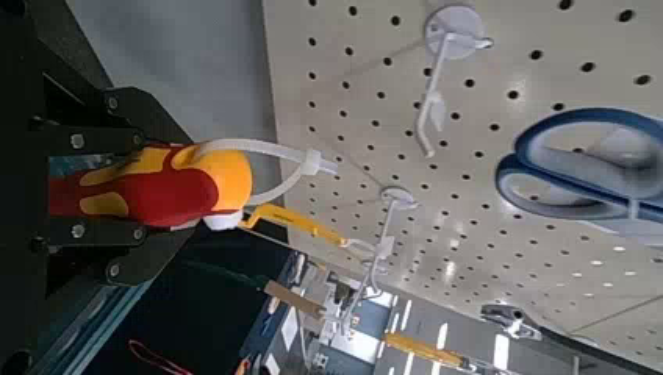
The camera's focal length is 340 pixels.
**Question:** which is nearer, the spot at pixel (x=313, y=305) or the spot at pixel (x=549, y=86)
**Answer:** the spot at pixel (x=549, y=86)

**Question:** So how far away from us is the spot at pixel (x=388, y=214) in this picture (meters)?
**Answer:** 0.335 metres

**Question:** Along the viewing direction, how far away is the spot at pixel (x=358, y=222) (meters)?
**Answer:** 0.416 metres

**Question:** Q: distance between the spot at pixel (x=521, y=207) and the spot at pixel (x=549, y=86) (meters)?
**Answer:** 0.085 metres

**Question:** Is the spot at pixel (x=593, y=35) less than 0.13 metres away from where the picture was taken? Yes or no?
**Answer:** no

